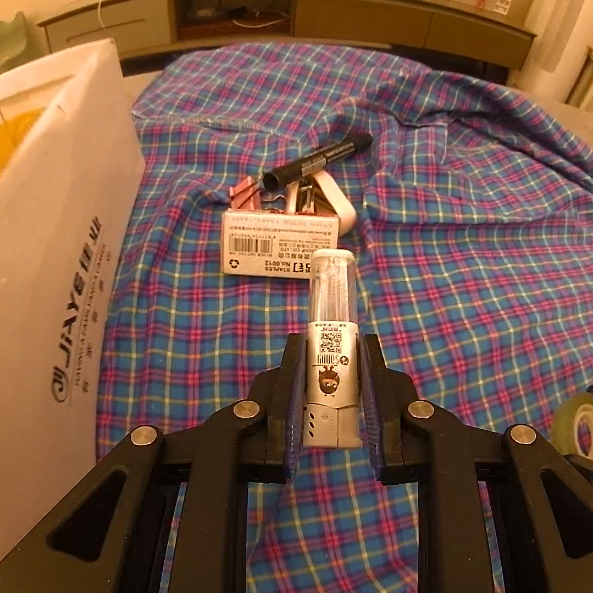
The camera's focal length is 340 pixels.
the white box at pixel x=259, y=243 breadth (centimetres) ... 4
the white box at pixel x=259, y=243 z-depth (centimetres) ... 19
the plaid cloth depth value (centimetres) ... 23
